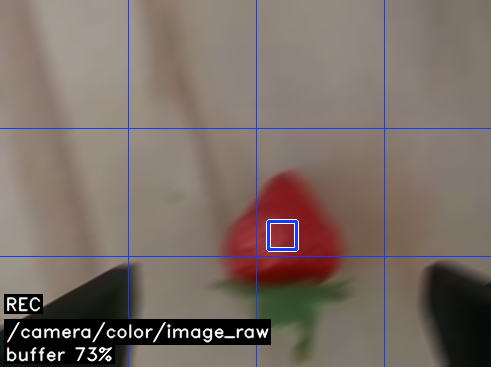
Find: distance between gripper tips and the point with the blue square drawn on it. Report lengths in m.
0.020 meters
